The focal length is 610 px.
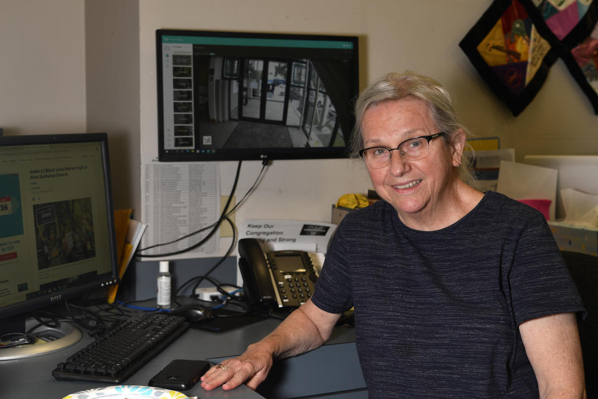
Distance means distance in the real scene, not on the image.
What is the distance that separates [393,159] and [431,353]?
0.42 meters

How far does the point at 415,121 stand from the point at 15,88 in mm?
1510

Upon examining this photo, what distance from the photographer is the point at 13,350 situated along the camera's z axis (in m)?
1.41

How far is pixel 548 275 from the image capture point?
1219 mm

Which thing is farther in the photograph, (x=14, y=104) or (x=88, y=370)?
(x=14, y=104)

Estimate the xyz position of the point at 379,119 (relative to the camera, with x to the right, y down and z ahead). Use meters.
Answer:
(0.18, -0.18, 1.36)

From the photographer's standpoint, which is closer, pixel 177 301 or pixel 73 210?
pixel 73 210

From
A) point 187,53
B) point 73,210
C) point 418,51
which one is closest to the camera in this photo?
point 73,210

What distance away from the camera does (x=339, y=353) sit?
1.61 meters

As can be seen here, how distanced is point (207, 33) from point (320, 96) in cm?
43

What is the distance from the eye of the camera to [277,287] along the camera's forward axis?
183cm

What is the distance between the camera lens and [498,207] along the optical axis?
135 centimetres

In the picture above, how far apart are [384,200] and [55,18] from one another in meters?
1.44

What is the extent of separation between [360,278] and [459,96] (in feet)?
4.04

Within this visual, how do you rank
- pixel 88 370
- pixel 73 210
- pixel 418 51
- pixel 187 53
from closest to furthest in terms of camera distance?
pixel 88 370
pixel 73 210
pixel 187 53
pixel 418 51

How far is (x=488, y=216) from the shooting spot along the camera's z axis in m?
1.34

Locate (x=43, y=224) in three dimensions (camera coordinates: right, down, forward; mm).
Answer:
(-622, 60, 1488)

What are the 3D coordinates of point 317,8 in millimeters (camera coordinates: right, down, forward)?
(65, -656, 2100)

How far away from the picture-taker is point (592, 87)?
8.84 feet

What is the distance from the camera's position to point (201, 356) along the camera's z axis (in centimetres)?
145

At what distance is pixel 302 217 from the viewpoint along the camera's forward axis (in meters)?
2.15

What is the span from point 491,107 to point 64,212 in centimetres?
169
